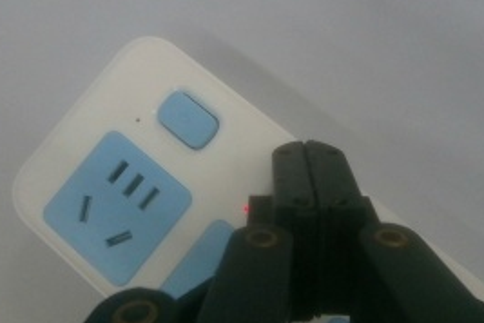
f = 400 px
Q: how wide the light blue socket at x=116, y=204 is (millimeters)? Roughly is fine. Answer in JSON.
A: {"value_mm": 34}
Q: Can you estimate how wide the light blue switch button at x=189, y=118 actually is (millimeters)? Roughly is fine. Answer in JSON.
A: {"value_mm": 12}
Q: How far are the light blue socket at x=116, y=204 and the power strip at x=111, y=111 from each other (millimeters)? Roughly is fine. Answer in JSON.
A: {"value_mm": 28}
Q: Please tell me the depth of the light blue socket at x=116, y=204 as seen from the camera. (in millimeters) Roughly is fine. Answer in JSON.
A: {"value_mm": 115}
